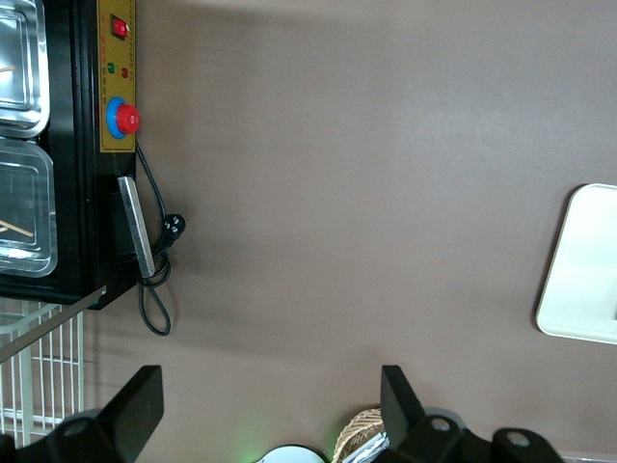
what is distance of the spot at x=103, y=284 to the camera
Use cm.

52.5

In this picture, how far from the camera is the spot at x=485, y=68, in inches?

21.4

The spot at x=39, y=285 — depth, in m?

0.508

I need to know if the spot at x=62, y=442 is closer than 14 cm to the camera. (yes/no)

Yes

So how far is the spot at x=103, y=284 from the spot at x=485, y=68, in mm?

632

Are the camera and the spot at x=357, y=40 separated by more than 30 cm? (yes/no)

Yes

